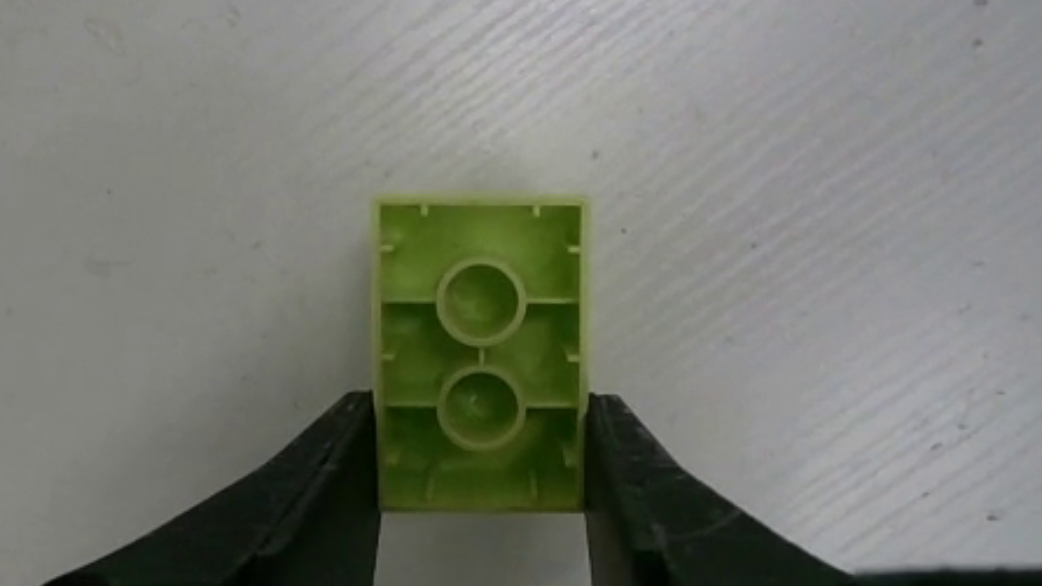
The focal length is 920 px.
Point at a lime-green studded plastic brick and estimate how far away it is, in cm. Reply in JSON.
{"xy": [480, 278], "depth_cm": 13.7}
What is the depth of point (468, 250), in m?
0.137
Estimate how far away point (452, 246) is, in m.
0.137
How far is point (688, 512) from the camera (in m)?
0.093
